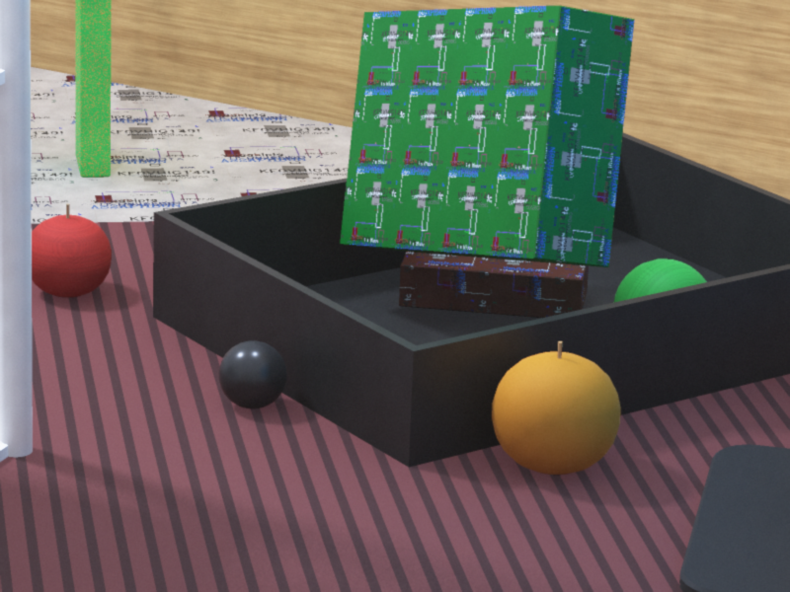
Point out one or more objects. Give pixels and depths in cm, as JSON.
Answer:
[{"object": "box", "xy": [489, 133], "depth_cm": 192.3}]

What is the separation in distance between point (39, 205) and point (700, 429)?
10.205 ft

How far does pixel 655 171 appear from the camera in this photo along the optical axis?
2198 mm

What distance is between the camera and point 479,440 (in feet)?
6.040

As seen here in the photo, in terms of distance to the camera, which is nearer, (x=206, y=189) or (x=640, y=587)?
(x=640, y=587)

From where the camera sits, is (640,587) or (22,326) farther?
(22,326)

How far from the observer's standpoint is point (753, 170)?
5020 millimetres

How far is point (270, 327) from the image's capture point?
1919 mm

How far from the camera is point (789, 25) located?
4.915 m

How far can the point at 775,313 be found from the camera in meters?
1.959

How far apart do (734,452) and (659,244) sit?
15.86 inches

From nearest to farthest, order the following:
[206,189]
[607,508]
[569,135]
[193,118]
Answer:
[607,508], [569,135], [206,189], [193,118]

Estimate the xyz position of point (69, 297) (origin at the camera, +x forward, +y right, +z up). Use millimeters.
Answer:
(2067, -224, -1)

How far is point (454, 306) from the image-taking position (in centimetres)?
206.5

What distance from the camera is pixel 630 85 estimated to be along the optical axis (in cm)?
508.4

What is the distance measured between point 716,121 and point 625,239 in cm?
283.7

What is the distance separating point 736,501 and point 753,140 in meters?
3.292

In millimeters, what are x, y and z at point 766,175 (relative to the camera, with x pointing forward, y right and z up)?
(5011, 619, 201)
